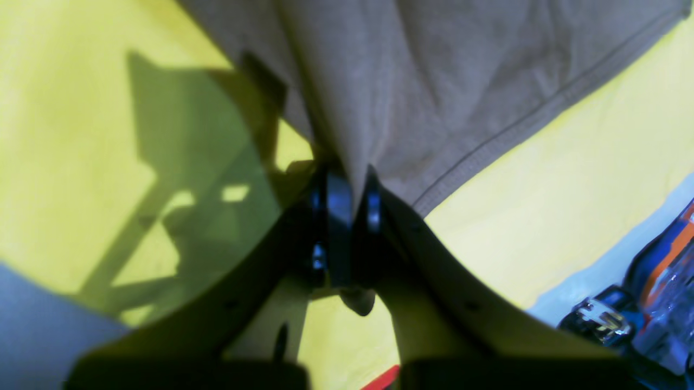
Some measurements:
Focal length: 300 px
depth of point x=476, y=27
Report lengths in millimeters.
approximately 118mm
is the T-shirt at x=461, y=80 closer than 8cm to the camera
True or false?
false
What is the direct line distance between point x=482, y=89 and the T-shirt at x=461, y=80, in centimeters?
approximately 1.5cm
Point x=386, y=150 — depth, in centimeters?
approximately 12.1cm
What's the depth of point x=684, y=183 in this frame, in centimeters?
approximately 29.3cm
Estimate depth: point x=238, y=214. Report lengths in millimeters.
approximately 117mm
